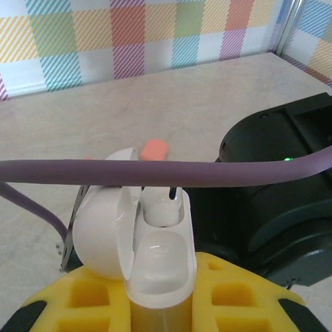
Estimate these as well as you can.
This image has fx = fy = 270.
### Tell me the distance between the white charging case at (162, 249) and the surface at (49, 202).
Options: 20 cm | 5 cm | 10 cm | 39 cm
39 cm

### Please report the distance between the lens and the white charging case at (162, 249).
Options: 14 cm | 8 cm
8 cm

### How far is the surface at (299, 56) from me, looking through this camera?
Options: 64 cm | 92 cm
92 cm

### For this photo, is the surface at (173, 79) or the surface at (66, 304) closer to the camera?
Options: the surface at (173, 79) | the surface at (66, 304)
the surface at (66, 304)

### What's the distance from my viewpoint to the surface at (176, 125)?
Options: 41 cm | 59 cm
59 cm

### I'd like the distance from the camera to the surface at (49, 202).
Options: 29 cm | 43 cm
43 cm

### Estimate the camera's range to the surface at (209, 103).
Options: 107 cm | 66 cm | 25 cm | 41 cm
66 cm

